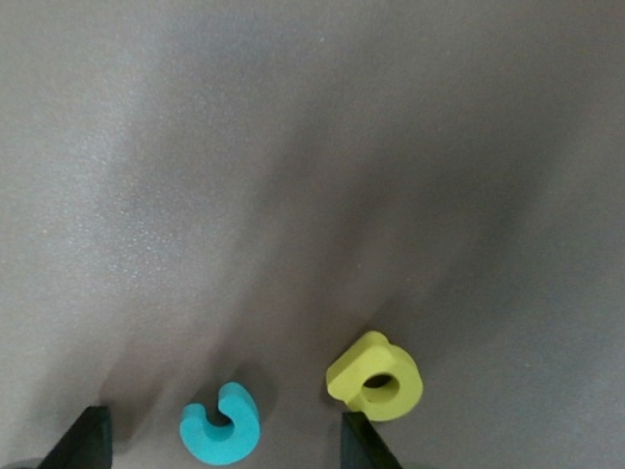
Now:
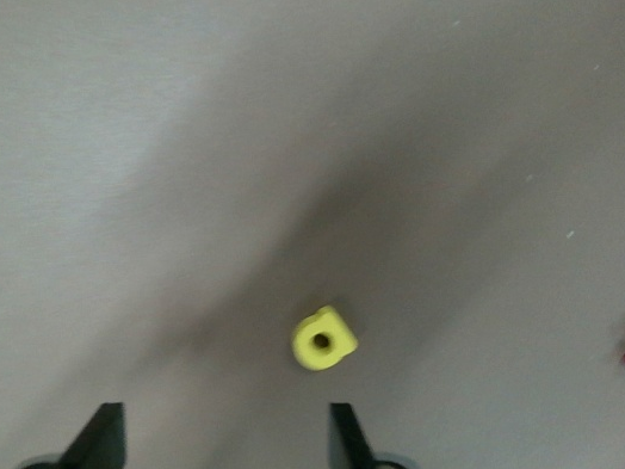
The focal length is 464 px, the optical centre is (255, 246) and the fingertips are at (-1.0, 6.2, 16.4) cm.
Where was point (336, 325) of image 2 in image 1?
[394, 360]
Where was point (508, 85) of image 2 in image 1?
out of view
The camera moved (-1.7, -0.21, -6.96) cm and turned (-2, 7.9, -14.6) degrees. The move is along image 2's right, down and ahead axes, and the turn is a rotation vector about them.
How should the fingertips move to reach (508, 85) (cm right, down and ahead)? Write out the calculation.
Match in image 1: out of view, so can't triangulate
Depth ~ 20.6 cm
Right of the camera ~ 11.4 cm
Down from the camera ~ -7.2 cm
Offset = (right, down, depth) - fingertips = (11.4, -7.2, 20.6) - (-1.0, 6.2, 16.4) = (12.4, -13.4, 4.2) cm
Would closing now pinch that exact spot? no
